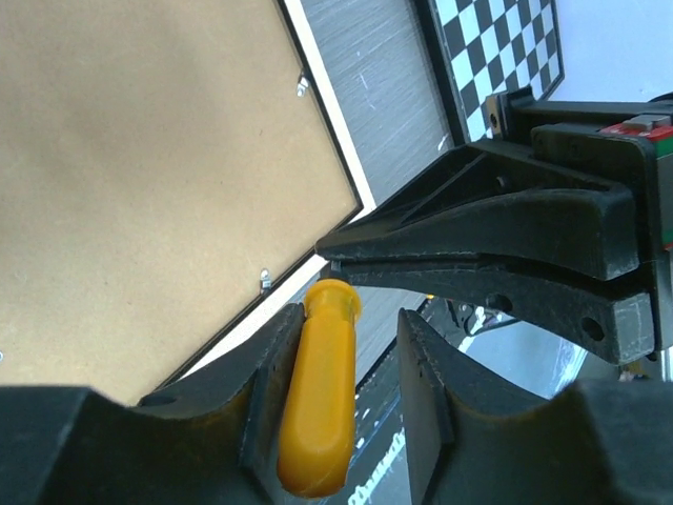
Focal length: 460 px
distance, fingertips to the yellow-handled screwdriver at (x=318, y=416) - 6cm
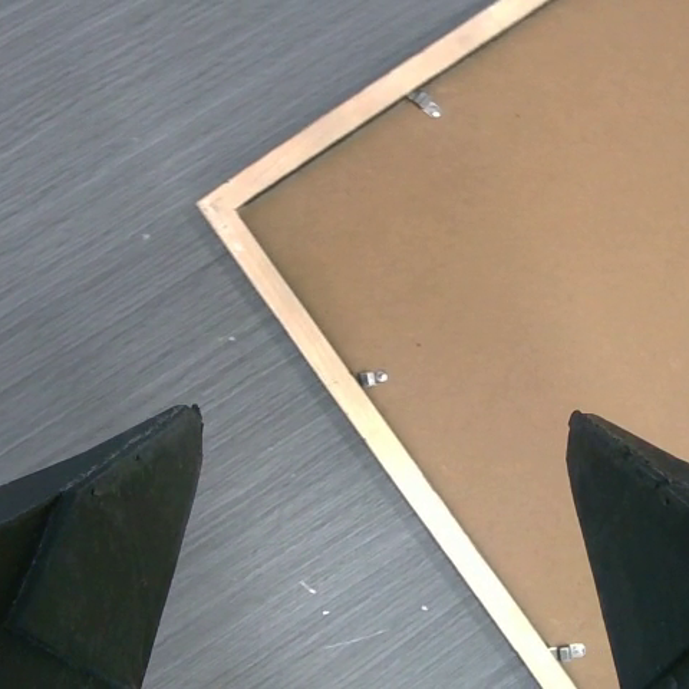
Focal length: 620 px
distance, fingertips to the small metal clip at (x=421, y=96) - 25cm
